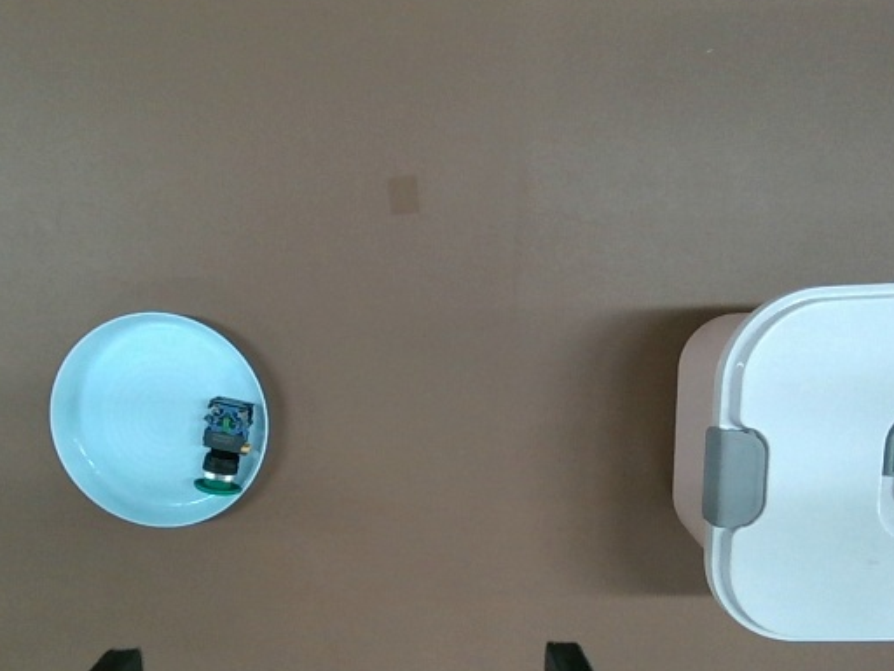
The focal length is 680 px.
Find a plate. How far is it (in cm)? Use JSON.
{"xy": [135, 385], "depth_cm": 57.7}
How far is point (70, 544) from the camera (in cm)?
60.3
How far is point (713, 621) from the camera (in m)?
0.603
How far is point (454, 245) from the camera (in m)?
0.552
